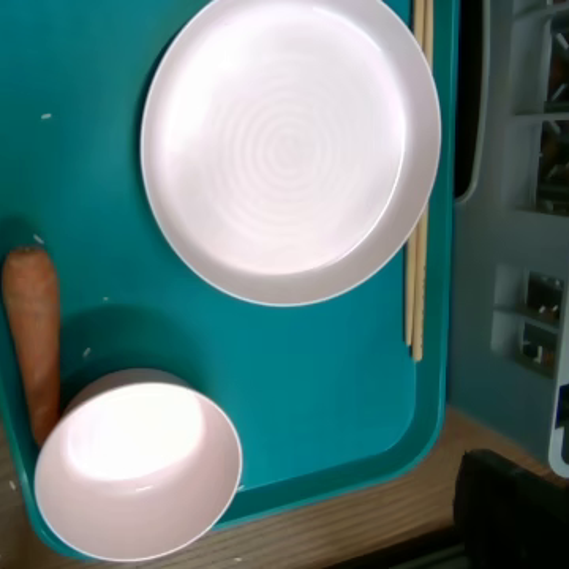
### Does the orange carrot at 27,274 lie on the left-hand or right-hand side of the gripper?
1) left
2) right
1) left

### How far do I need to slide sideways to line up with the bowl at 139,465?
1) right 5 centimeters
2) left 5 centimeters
2) left 5 centimeters

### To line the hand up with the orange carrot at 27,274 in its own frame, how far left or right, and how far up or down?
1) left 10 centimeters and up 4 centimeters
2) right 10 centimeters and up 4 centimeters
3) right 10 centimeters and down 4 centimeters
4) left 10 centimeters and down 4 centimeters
4) left 10 centimeters and down 4 centimeters

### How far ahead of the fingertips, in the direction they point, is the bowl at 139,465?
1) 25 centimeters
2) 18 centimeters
2) 18 centimeters

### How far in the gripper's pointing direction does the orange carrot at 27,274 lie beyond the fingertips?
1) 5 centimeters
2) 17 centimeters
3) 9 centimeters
2) 17 centimeters

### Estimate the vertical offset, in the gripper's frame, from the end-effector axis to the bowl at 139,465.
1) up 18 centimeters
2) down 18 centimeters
2) down 18 centimeters

